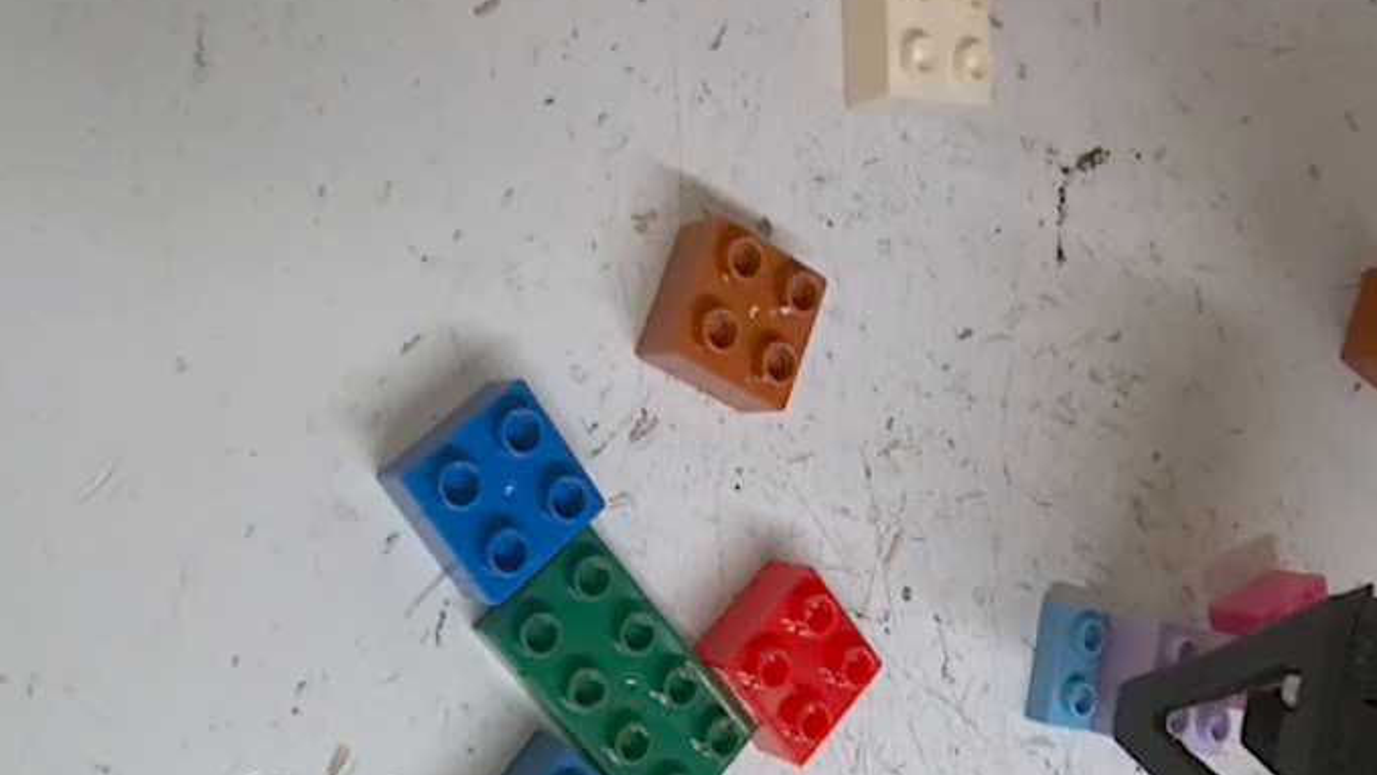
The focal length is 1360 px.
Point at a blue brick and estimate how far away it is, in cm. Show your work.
Position in the image: (489, 483)
Endpoints: (444, 421), (548, 560)
Span in the image = √((548 - 444)² + (560 - 421)²) = 174 px
Actual span ≈ 3.4 cm
Depth = focal length · actual span / span in the image = 1360 · 3.4 / 174 = 26.6 cm
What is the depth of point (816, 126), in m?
0.33
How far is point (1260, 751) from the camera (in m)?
0.32
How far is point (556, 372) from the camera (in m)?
0.30
